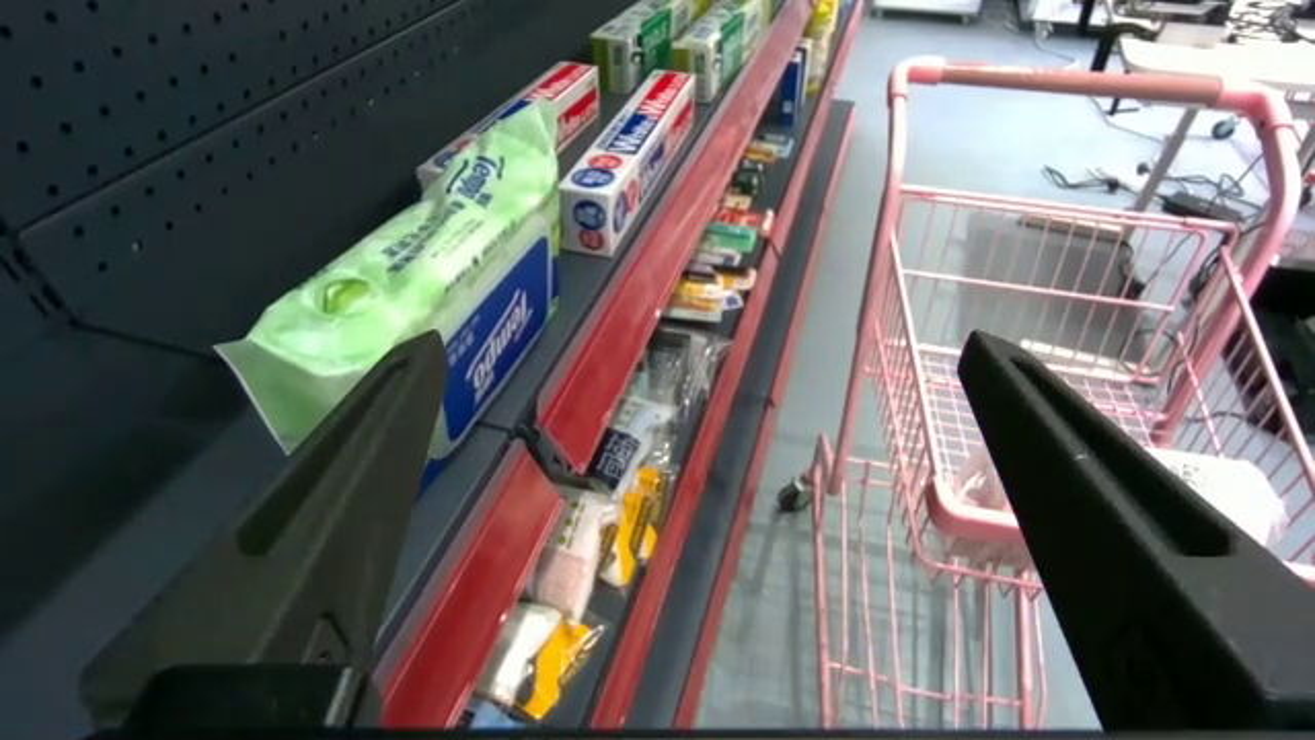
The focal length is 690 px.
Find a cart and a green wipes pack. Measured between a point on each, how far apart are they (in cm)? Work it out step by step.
Cart: at (900, 609), depth ≈ 123.1 cm
Green wipes pack: at (448, 270), depth ≈ 26.3 cm
Gap in the image plane ≈ 68.8 cm
Depth gap = 123.1 − 26.3 = 96.8 cm
Total distance = √(gap in the image plane² + depth gap²) = √(68.8² + 96.8²) = 118.8 cm
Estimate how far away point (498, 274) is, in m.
0.288
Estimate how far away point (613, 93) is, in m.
0.629
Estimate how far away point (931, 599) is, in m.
1.247
